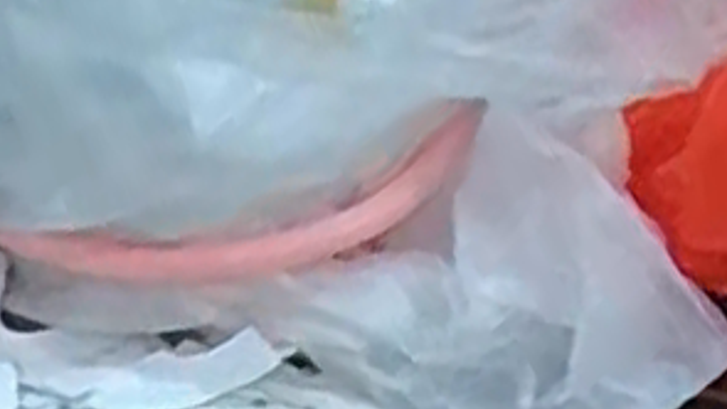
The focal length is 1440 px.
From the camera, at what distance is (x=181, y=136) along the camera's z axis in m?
0.466

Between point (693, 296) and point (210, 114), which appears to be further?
point (693, 296)

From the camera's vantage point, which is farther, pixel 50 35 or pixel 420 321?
pixel 420 321

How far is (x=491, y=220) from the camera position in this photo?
1.769ft

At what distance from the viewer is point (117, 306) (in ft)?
1.774

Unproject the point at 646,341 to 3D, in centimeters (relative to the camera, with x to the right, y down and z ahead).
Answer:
(10.9, 5.3, 55.5)

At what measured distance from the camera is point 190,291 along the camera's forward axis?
54.7 cm

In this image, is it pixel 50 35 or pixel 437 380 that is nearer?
pixel 50 35

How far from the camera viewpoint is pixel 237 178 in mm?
485

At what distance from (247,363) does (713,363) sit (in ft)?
0.602

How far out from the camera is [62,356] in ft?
1.748

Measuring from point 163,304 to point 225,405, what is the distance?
5.1 cm

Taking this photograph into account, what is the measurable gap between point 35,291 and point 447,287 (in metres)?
0.156

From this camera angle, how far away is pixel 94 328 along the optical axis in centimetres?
54.0

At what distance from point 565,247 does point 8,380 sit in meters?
0.212

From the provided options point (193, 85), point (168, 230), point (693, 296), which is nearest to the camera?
point (193, 85)

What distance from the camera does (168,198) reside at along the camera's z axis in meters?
0.482

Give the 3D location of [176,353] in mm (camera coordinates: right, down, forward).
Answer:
(-71, 56, 540)

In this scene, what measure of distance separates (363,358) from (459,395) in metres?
0.041

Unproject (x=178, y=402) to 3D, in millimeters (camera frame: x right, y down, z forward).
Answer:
(-67, 72, 520)

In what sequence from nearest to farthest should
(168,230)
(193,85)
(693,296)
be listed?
1. (193,85)
2. (168,230)
3. (693,296)

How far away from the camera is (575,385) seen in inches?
21.55

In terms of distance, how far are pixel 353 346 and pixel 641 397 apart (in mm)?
114
